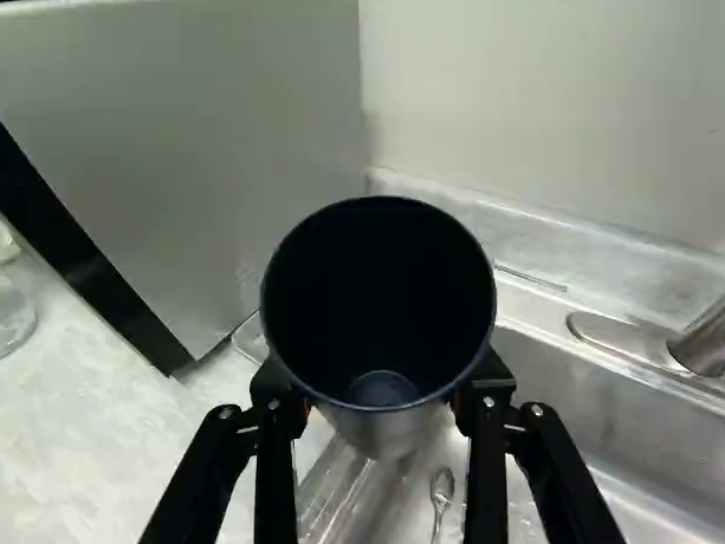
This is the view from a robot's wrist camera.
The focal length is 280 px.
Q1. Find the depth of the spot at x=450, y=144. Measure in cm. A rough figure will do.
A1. The depth is 43 cm.

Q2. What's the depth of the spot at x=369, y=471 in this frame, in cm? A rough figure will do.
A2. The camera is 26 cm from the spot at x=369, y=471.

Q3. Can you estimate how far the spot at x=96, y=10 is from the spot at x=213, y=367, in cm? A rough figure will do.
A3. roughly 32 cm

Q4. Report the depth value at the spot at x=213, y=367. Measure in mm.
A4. Somewhere near 346 mm.

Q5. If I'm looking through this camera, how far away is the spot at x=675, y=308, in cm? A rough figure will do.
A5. Estimated at 34 cm.

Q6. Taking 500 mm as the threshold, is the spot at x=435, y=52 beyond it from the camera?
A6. No

